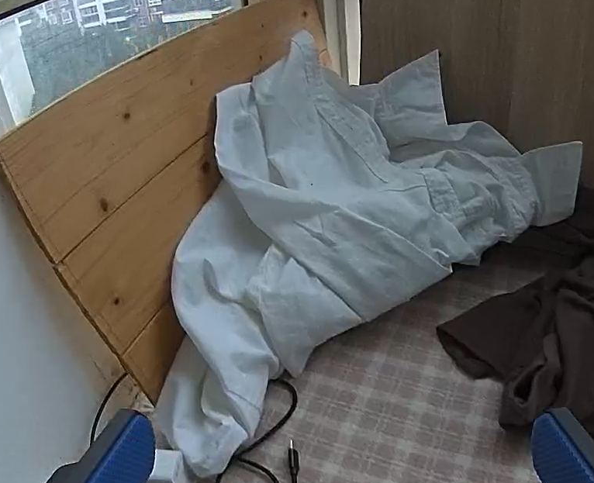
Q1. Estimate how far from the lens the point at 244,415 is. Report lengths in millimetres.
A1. The range from the camera to the point at 244,415 is 332 mm.

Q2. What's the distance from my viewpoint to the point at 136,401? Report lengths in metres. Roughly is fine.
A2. The camera is separated from the point at 136,401 by 0.37 m.

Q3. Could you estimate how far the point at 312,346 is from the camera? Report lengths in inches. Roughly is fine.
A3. The camera is separated from the point at 312,346 by 15 in.

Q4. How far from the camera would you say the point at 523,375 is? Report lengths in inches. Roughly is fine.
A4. The point at 523,375 appears at a camera distance of 12 in.

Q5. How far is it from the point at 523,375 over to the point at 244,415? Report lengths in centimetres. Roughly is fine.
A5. The distance from the point at 523,375 to the point at 244,415 is 20 cm.

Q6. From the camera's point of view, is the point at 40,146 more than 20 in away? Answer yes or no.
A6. No

